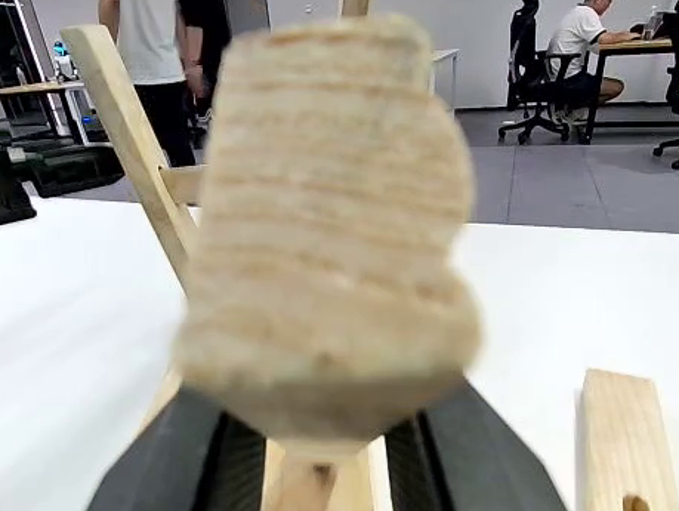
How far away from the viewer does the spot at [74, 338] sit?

Around 37.8 centimetres

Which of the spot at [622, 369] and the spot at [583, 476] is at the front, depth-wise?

The spot at [583, 476]

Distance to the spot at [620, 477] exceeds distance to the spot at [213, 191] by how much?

Around 13.9 centimetres

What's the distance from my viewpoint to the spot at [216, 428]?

Around 6.3 centimetres

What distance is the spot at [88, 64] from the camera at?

Around 27.5 centimetres

